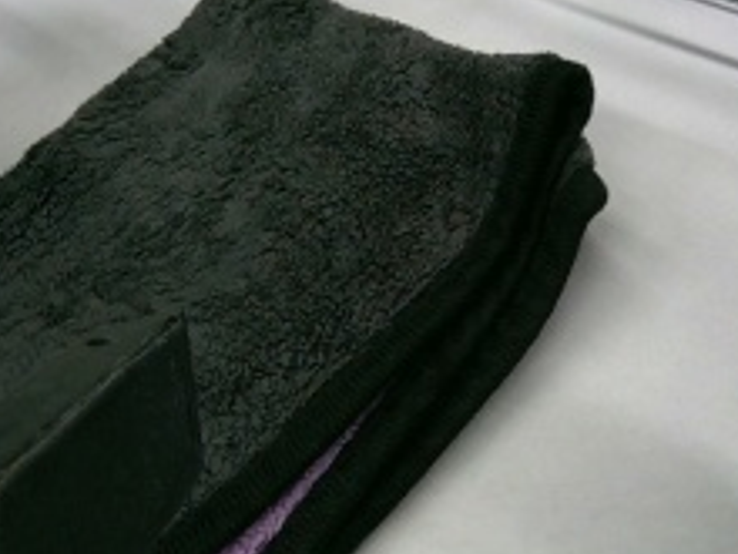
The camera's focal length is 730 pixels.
Where along the depth axis is pixel <400, 260>, counting from the camera? Tell me briefly.
Answer: Estimated at 0.156m.
How far does pixel <511, 303> lie from the point of view of this shot? Tell me briefly.
Answer: Looks like 0.152m.
In this picture, how far from the camera is pixel <488, 45>? Tell me briefly.
Answer: The depth is 0.219m.
Pixel <55, 186> — depth? Tell me briefly.
Answer: Looks like 0.207m.
How much distance separates the camera from pixel <219, 515>? Tell me briefly.
Answer: Looks like 0.138m.
How far off is pixel <155, 15> from whoever took this picture? Tell me briefly.
Answer: Roughly 0.286m.
Give me the depth of pixel <172, 360>. Tell me briefly.
Answer: Roughly 0.089m.
Between pixel <488, 45> and pixel <172, 360>, how far is it? Tell me briefly.
Answer: ~0.164m
